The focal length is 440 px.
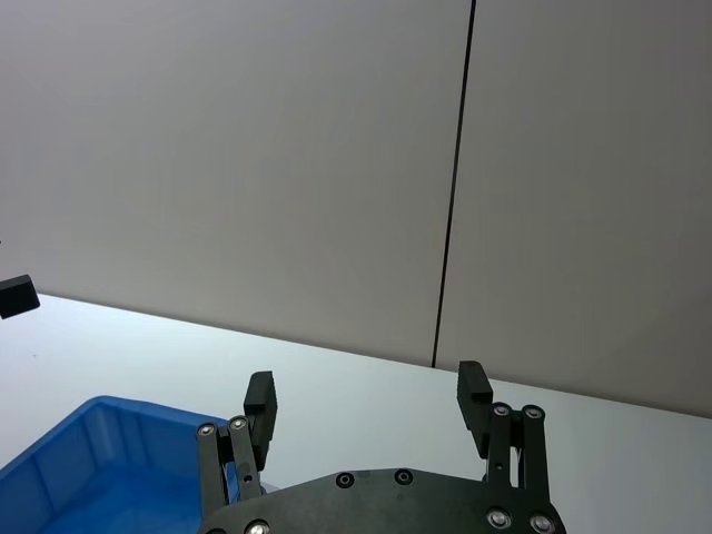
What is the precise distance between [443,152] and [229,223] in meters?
0.29

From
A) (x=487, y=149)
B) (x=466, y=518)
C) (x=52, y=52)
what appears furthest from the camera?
(x=52, y=52)

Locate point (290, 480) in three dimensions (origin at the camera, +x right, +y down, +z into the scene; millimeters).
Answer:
(-59, 198, 407)

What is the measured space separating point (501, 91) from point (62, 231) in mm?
660

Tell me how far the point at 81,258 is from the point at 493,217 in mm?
621

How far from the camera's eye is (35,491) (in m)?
0.34

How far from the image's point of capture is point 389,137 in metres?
0.48

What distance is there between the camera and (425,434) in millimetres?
465

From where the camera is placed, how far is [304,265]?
0.58 m

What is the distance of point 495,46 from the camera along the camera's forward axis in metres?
0.42

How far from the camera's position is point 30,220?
0.69 metres

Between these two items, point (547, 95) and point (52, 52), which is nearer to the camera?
point (547, 95)

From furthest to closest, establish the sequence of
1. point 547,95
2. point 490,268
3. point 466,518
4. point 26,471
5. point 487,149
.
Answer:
1. point 490,268
2. point 487,149
3. point 547,95
4. point 26,471
5. point 466,518

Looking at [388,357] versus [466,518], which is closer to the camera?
[466,518]

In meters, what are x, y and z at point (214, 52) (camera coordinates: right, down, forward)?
(-0.163, -0.250, 0.507)

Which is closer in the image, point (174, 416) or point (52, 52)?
point (174, 416)

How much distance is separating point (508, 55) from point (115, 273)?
0.62 metres

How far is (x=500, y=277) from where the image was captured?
0.51 meters

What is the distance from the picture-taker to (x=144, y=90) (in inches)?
21.64

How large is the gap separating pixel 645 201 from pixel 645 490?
0.28 meters

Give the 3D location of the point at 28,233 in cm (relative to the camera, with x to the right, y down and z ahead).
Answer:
(-52.5, -5.6, 70.0)

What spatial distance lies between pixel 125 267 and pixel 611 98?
668 mm

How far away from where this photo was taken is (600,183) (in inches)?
17.25
